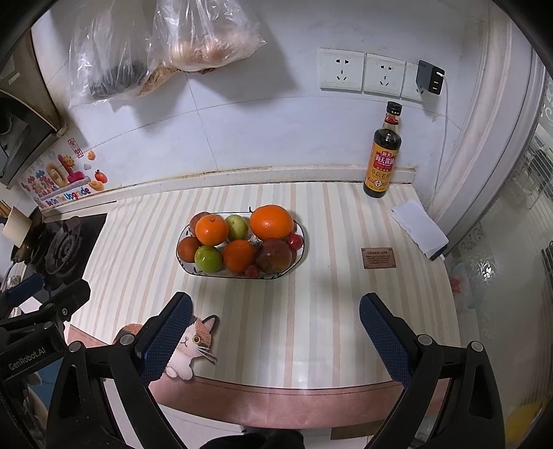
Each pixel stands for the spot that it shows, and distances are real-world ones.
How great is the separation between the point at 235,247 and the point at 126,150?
0.439 m

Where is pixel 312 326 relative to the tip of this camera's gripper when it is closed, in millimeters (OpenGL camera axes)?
(65, -125, -221)

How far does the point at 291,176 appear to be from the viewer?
541mm

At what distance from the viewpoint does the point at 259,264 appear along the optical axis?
375 mm

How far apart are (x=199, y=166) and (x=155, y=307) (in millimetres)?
374

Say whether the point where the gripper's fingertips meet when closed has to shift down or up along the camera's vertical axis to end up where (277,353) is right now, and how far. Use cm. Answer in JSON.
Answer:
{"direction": "down", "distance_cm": 16.9}

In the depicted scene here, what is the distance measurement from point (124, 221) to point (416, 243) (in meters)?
0.807

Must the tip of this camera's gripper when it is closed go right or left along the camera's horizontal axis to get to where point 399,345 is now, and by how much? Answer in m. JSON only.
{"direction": "right", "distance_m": 0.049}

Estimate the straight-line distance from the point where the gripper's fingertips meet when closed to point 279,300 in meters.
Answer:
0.269

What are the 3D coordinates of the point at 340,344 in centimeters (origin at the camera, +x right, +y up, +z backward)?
(11.5, -19.1, -32.4)

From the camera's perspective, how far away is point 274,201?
1.710 ft

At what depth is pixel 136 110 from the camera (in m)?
0.366

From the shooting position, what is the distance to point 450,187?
1.226 feet

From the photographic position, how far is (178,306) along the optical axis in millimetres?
94

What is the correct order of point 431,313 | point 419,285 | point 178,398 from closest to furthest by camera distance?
point 178,398, point 431,313, point 419,285

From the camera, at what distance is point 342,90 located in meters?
0.342

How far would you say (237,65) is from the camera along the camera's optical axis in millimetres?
308

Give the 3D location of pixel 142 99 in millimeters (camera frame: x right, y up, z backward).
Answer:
(-302, 309, -344)

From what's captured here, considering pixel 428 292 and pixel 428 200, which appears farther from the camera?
pixel 428 200

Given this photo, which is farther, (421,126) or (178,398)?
(421,126)

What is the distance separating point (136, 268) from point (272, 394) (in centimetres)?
42.4

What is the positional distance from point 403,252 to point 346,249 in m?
0.136

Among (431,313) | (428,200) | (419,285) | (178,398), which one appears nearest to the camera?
(178,398)

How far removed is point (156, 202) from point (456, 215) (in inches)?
33.88

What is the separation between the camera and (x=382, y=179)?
1.460 ft

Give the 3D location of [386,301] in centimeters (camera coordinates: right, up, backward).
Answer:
(21.3, -12.8, -35.5)

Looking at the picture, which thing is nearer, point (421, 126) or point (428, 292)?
point (428, 292)
